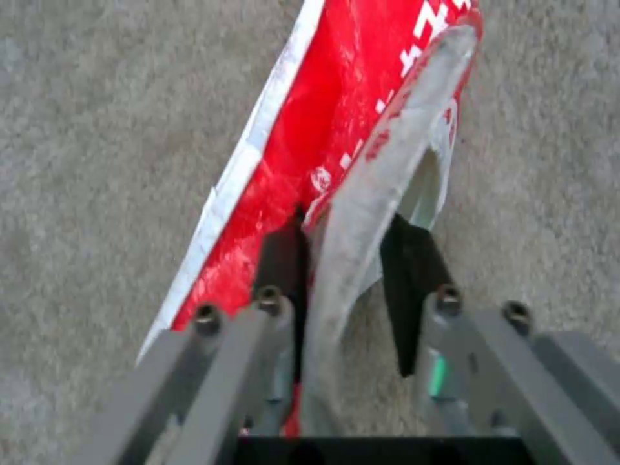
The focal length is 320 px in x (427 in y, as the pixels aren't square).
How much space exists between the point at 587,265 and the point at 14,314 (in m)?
0.23

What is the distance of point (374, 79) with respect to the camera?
0.11 m

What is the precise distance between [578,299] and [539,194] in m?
0.04

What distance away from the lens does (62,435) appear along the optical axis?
128mm

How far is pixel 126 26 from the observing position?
12.2 cm

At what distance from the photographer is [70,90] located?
0.12 metres

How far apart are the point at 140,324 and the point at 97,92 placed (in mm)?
71

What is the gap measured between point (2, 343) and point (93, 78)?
8.9cm

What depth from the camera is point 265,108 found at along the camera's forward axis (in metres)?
0.12

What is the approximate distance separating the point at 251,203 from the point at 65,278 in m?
0.08

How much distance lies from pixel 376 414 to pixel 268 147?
90 mm

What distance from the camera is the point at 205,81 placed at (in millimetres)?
123

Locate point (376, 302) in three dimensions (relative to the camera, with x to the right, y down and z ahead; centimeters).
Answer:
(2.7, 2.1, 13.1)

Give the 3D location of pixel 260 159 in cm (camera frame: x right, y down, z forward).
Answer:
(-1.9, -2.1, 12.1)

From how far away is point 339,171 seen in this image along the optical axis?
0.386 ft

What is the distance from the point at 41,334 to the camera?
12.7 centimetres

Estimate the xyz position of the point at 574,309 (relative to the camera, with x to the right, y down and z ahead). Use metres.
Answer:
(0.104, 0.022, 0.124)

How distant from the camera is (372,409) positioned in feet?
0.41
